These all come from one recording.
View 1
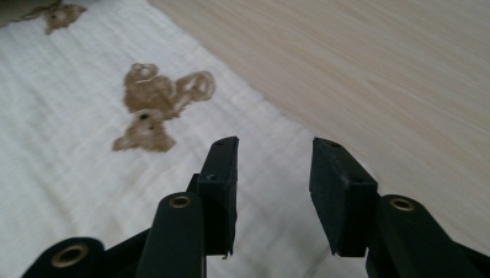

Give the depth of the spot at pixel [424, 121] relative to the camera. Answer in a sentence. The spot at pixel [424, 121] sits about 6.7 inches away.
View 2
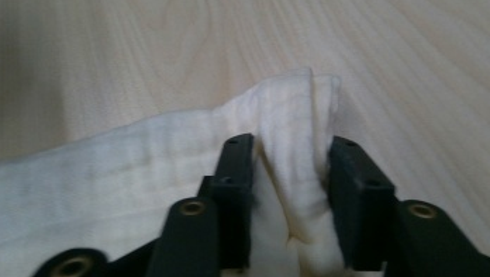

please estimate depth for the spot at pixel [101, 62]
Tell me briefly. Depth: 5.8 inches.
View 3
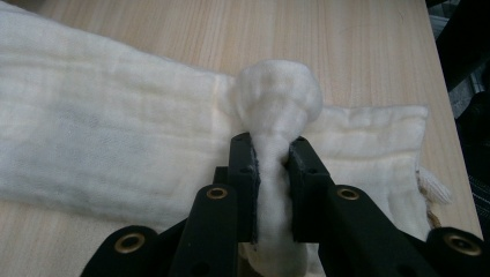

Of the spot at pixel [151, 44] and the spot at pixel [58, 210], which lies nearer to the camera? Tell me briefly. Going with the spot at pixel [58, 210].
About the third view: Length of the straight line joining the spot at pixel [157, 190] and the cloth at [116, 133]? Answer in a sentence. My estimate is 1.3 inches.
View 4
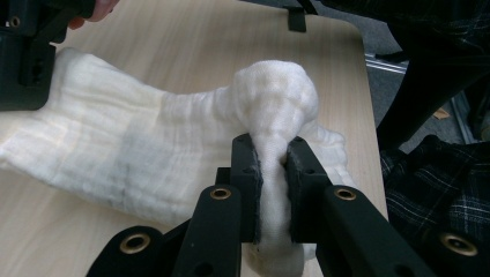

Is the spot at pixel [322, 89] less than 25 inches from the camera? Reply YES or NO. YES
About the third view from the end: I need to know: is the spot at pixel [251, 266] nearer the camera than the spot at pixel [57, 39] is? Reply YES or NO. YES
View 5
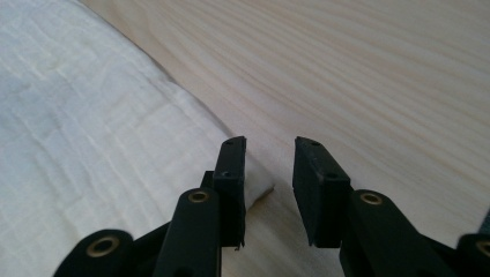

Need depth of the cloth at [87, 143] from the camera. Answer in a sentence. I'd say 5.5 inches.
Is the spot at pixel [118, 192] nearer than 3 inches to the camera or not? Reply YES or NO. NO
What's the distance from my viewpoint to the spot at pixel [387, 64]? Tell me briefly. 6.2 inches or so.
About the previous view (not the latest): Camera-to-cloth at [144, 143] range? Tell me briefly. 4.9 inches from the camera.
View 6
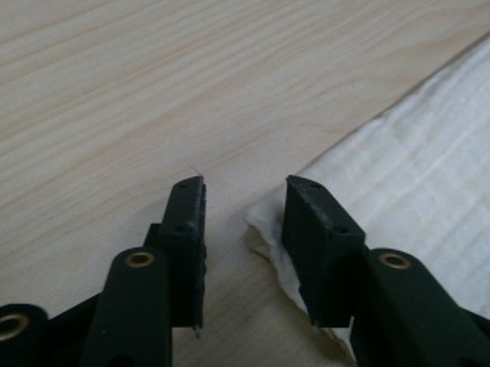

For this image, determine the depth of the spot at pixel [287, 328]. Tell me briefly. Roughly 4.1 inches.
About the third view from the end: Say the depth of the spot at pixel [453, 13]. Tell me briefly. Approximately 8.0 inches.
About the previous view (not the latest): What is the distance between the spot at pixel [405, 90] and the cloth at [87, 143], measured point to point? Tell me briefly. Around 7.3 inches.
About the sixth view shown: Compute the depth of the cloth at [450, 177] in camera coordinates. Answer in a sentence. I'd say 5.2 inches.
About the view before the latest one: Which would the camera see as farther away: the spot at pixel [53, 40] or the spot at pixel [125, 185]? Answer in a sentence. The more distant is the spot at pixel [53, 40].
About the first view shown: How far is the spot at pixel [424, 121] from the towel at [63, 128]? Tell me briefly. 9.3 inches or so.
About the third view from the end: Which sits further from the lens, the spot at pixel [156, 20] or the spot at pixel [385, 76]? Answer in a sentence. The farther one is the spot at pixel [385, 76].
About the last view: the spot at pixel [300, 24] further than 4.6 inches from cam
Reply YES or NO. YES
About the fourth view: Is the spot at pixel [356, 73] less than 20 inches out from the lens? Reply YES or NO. YES
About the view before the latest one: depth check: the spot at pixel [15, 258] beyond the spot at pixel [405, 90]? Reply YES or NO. NO
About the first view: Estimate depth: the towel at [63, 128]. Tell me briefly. 7.0 inches from the camera.
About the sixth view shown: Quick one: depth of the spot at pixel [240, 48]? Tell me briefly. Looks like 6.1 inches.
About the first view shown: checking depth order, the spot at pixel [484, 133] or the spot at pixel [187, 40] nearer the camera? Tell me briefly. The spot at pixel [484, 133].
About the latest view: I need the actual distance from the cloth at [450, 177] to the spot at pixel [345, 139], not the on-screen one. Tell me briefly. Around 1.5 inches.
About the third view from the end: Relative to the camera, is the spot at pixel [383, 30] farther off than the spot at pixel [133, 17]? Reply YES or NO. YES
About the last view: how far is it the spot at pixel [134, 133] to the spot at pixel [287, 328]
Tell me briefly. Estimated: 3.5 inches.
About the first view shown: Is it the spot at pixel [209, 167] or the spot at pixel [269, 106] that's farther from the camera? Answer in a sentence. I think the spot at pixel [269, 106].
